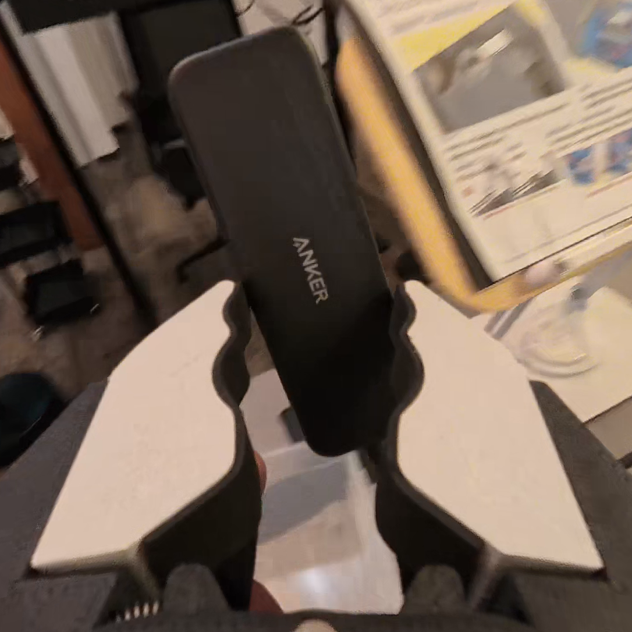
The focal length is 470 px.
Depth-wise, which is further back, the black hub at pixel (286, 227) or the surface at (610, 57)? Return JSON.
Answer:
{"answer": "surface at (610, 57)"}
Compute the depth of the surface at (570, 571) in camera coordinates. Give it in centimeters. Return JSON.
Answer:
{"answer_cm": 5.9}
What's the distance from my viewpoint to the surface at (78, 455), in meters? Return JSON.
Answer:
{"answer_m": 0.075}
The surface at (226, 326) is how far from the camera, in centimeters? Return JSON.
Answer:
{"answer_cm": 10.7}
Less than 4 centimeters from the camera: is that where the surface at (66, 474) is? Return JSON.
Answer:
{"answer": false}
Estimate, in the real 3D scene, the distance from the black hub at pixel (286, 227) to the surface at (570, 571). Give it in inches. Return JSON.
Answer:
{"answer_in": 3.8}
